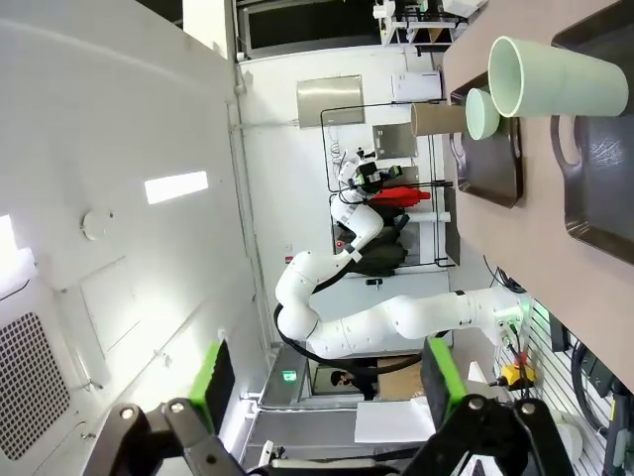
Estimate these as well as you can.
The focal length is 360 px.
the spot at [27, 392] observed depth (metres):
1.12
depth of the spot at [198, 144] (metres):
3.20
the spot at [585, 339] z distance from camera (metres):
0.42
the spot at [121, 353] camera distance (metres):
1.89
